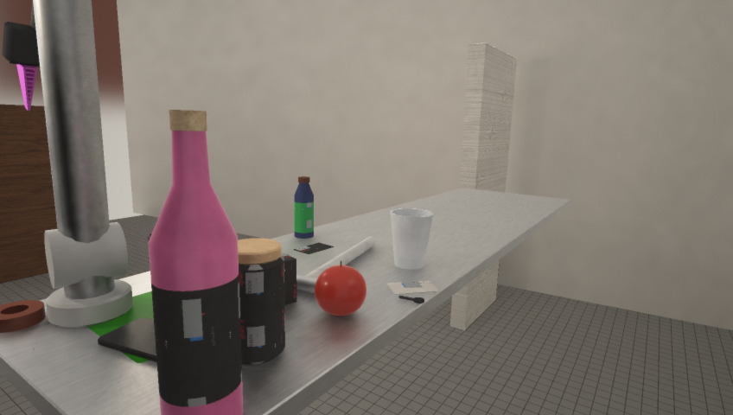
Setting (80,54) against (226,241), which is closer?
(226,241)

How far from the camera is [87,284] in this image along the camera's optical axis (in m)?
0.616

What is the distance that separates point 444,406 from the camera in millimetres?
1767

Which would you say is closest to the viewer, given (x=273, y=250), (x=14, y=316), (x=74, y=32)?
(x=273, y=250)

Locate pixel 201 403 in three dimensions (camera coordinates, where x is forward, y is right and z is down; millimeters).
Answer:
(384, -149, 177)

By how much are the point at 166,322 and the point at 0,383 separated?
7.048 ft

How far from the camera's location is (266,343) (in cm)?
51.9

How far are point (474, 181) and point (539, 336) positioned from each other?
958 millimetres

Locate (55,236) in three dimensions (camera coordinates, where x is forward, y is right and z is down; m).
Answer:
(0.591, -0.432, 0.040)

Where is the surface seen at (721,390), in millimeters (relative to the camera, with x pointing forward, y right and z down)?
(1931, 1613, 831)

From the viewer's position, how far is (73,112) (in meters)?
0.565

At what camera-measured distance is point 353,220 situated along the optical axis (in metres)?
1.344

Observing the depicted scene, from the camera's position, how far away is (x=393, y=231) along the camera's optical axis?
890mm

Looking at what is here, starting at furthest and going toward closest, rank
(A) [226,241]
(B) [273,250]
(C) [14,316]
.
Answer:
(C) [14,316] > (B) [273,250] > (A) [226,241]

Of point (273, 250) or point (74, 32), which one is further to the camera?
point (74, 32)

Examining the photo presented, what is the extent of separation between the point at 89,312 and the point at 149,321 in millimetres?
83

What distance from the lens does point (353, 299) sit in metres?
0.634

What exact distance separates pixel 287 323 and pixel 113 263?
0.887 feet

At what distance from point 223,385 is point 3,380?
7.072ft

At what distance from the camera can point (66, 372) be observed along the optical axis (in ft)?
1.632

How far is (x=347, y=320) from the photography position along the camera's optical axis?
0.649m

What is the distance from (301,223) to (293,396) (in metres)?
0.661

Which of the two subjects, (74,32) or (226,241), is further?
(74,32)
